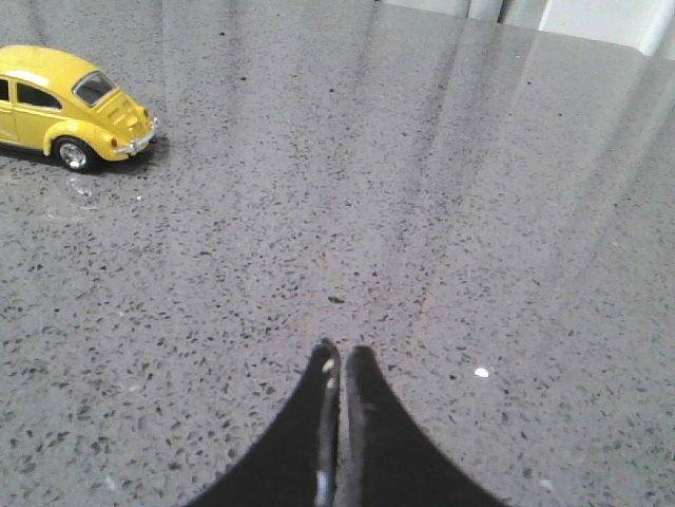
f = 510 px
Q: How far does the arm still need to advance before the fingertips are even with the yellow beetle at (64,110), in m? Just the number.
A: 0.148
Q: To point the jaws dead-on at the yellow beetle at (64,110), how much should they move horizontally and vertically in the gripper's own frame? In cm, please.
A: left 12.5 / up 4.4
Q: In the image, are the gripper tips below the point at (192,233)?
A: yes
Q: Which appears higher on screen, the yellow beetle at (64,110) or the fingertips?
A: the yellow beetle at (64,110)
